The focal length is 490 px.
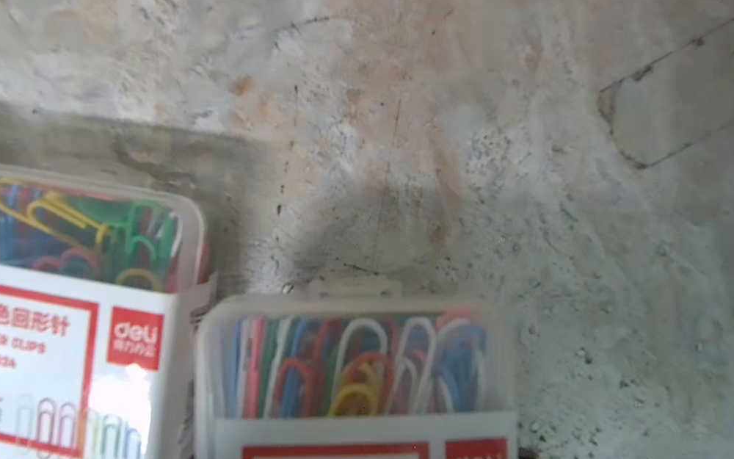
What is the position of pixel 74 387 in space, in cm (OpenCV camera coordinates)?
(-5.8, 2.9, 9.9)

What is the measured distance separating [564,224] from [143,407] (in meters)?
0.097

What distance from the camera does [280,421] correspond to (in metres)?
0.075

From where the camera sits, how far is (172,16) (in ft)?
0.380

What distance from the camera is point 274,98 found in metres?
0.116

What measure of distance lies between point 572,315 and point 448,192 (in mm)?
38

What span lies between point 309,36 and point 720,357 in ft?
0.380

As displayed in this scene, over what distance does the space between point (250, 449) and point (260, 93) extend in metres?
0.074

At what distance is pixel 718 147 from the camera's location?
11.2cm

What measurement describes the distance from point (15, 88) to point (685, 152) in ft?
0.524

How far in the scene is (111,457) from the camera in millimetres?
100

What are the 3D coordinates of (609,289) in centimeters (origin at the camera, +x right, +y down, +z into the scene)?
(5.5, 1.2, 11.6)

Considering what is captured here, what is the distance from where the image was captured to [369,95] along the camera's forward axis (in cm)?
11.5

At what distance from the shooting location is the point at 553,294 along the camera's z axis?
11.7 cm

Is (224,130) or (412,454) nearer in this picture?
(412,454)

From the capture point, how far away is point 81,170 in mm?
121

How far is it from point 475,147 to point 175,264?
7.0 centimetres

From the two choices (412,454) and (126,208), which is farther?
(126,208)

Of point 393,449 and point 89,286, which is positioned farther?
point 89,286

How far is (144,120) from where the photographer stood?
0.119m

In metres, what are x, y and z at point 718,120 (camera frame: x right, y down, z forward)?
(0.078, -0.023, 0.111)
